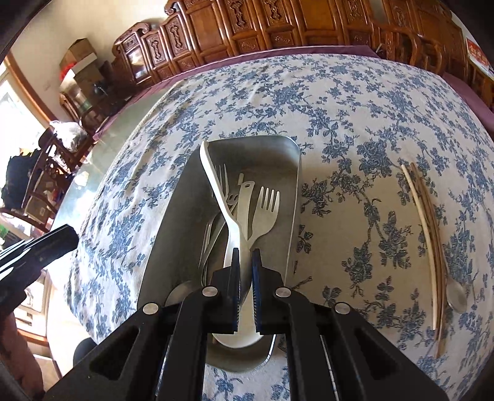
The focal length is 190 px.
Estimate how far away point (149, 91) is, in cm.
111.0
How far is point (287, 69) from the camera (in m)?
0.382
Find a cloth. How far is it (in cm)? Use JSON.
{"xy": [359, 117], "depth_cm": 23.4}
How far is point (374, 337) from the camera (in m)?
0.045
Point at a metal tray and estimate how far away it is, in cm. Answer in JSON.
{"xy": [268, 160], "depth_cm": 21.4}
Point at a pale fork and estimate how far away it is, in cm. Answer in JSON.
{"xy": [266, 210], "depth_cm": 18.8}
